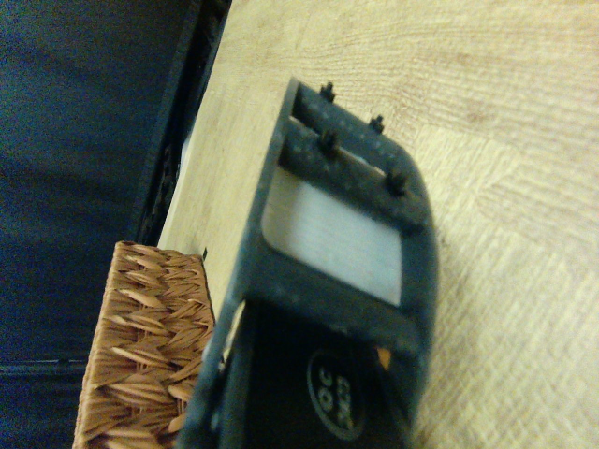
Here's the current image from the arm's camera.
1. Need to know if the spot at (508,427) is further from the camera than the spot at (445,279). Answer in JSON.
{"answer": false}
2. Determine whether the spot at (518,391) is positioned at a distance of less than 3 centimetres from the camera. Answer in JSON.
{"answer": false}
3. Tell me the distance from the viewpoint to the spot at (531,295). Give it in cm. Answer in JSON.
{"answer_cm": 7}
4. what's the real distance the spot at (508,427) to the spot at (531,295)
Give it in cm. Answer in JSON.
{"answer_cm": 3}
